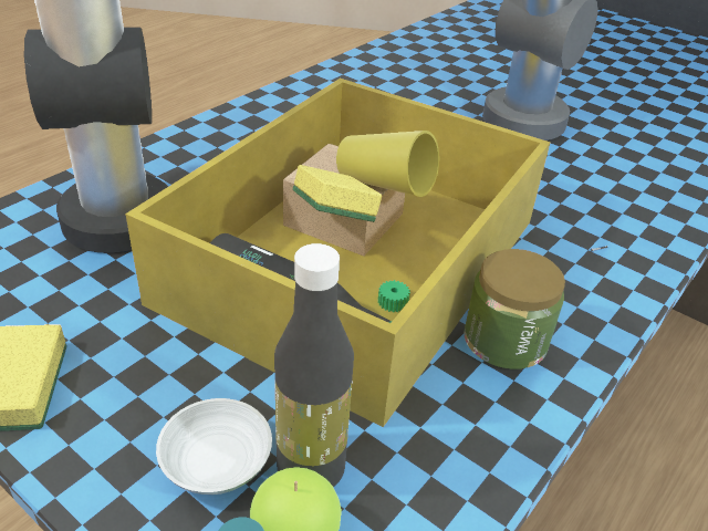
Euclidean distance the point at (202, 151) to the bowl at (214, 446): 529 mm
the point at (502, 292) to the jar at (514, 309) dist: 20 mm
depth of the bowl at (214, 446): 621 mm
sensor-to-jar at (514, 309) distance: 669 mm
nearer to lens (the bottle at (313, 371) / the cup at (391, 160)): The bottle
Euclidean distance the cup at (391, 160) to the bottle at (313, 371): 335 mm
